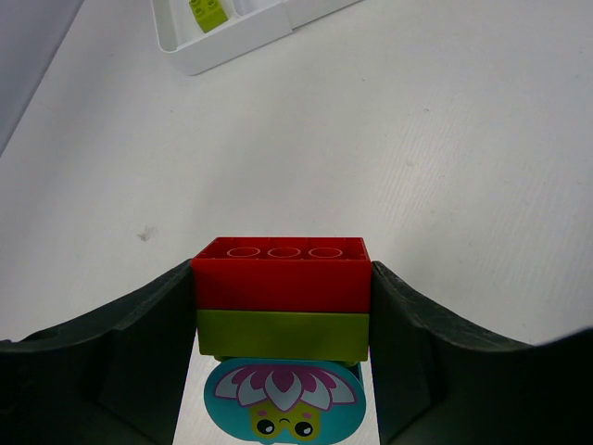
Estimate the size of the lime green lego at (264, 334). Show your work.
Physical size ≈ 6.2 cm
Edges: (199, 333), (367, 338)
Size in pixels = √((367 − 199)² + (338 − 333)²) = 168 px
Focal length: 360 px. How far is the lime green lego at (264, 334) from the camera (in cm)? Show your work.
Depth = focal length × physical size / size in pixels = 360 × 6.2 / 168 = 13.3 cm
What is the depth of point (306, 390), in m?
0.134
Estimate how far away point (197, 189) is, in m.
0.375
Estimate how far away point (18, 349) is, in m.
0.053
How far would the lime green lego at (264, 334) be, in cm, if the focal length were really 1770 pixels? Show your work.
Depth = focal length × physical size / size in pixels = 1770 × 6.2 / 168 = 65.3 cm
